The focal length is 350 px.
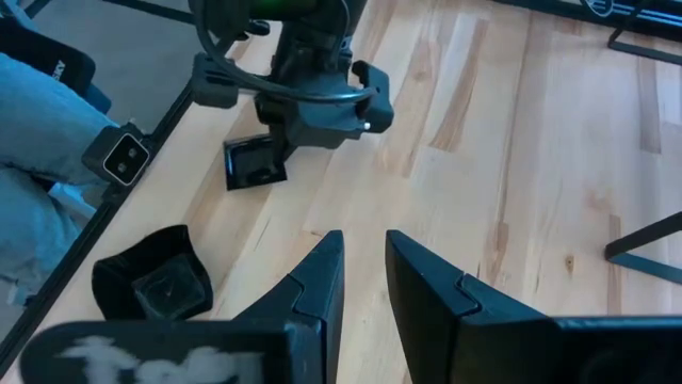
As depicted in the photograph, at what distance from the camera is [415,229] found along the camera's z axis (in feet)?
1.141

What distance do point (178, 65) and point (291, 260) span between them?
1519mm

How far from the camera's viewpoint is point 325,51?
0.872ft

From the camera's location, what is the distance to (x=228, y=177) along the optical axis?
1.213ft

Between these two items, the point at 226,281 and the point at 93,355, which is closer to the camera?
the point at 93,355

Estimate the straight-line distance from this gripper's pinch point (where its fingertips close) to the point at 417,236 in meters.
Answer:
0.247

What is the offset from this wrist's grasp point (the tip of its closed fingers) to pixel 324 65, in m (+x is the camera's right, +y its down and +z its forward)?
(-0.023, -0.116, 0.164)

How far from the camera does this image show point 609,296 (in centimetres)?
31.9

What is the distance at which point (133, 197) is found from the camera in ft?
1.184

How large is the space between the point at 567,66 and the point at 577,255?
26.0 centimetres

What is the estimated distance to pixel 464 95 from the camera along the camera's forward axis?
426 mm

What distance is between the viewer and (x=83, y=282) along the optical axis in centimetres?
32.1

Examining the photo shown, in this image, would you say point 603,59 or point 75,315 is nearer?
point 75,315

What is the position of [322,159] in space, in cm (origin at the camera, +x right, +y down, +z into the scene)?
(-1.9, -3.3, 38.4)

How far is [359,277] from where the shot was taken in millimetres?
326

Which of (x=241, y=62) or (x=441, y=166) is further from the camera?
(x=241, y=62)

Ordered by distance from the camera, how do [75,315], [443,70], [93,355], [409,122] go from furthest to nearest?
[443,70]
[409,122]
[75,315]
[93,355]

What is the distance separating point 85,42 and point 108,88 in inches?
13.88

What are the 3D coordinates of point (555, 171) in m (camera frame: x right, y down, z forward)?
(0.237, -0.020, 0.378)

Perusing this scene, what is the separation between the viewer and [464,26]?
48.3 centimetres

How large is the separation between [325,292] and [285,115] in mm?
231

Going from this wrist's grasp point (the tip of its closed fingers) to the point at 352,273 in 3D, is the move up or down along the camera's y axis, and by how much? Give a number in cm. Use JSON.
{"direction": "down", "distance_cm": 6.1}

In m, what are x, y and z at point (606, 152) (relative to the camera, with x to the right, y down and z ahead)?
(0.303, -0.042, 0.390)

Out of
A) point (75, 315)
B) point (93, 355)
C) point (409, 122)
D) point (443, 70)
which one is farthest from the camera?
point (443, 70)

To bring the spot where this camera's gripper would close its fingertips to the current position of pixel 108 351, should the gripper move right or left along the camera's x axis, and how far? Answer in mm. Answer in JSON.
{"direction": "left", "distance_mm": 34}

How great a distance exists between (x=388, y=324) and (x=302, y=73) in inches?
8.92

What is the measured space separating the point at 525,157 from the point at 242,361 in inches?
16.40
